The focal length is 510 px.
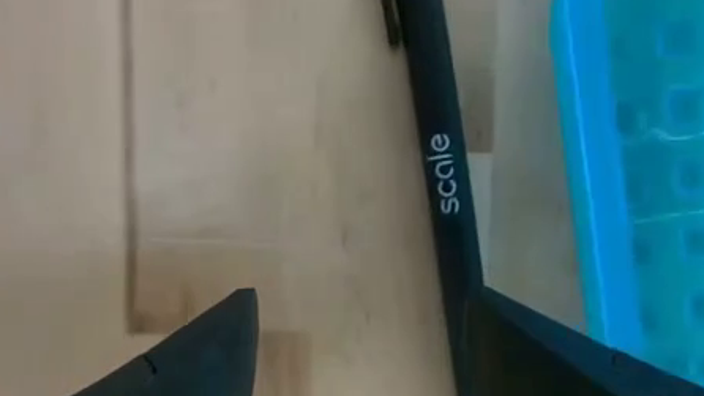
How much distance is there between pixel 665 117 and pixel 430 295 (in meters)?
0.07

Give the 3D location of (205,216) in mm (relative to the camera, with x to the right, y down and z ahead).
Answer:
(-33, 4, 115)

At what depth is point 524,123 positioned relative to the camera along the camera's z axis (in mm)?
128

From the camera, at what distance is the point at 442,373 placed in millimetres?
124

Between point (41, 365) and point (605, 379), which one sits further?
point (41, 365)

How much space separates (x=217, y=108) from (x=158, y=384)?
70 mm

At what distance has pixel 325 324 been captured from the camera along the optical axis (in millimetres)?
119

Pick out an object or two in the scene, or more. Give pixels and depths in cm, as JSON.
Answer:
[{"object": "dark pen", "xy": [441, 183], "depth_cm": 12.2}]

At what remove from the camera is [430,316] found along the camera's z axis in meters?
0.12

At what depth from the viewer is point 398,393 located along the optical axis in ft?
0.40

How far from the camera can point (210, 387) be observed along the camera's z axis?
2.75 inches

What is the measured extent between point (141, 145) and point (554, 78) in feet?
0.33

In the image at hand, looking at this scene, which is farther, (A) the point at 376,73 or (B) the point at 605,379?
(A) the point at 376,73

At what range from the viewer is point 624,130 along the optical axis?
131 mm

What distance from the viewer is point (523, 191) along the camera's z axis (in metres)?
0.13

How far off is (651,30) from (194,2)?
0.11 metres

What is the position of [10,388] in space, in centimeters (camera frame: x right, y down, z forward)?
(-7.7, 4.3, 10.8)
